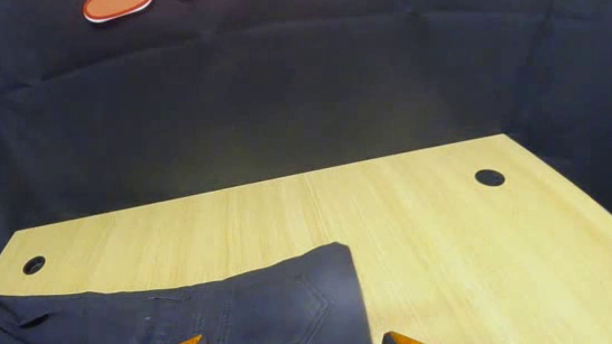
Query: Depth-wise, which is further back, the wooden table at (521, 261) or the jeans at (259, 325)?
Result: The wooden table.
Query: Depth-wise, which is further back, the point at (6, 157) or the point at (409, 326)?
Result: The point at (6, 157).
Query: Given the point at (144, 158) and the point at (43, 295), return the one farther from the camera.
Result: The point at (144, 158).
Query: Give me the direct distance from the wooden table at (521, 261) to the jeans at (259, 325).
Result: 32.9 cm.
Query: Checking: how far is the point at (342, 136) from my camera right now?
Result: 60.7 cm.
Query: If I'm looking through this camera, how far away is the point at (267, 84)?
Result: 53.2 cm.
